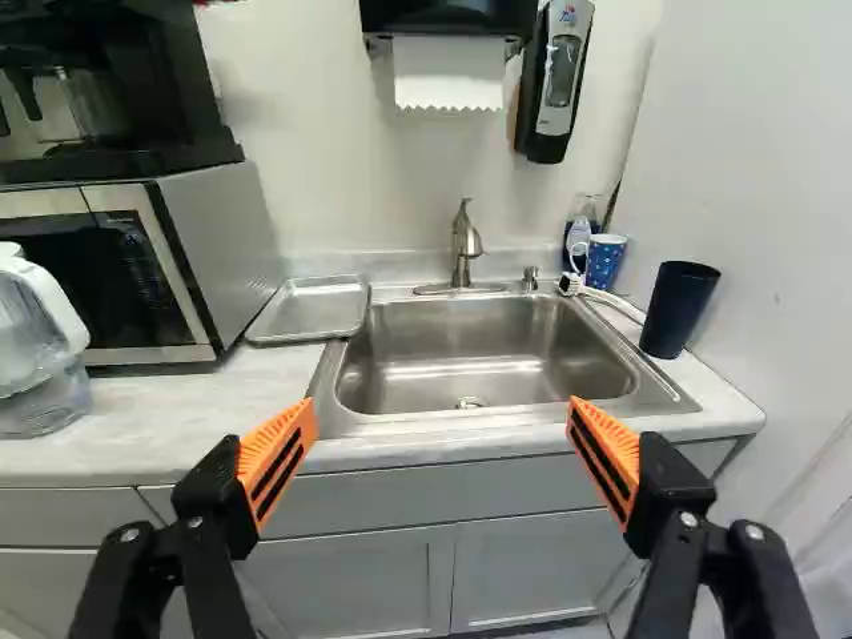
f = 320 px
**Question:** Say the patterned cup is blown leftward. Does it drift toward the edge or the middle of the image?
(A) the edge
(B) the middle
**Answer:** B

**Question:** Switching sharp focus from the paper towel dispenser to the patterned cup, should the focus distance move farther or nearer?
(A) nearer
(B) farther
**Answer:** B

**Question:** To push the patterned cup out of the shot without it ever being centred, should the camera turn left or right?
(A) right
(B) left
**Answer:** B

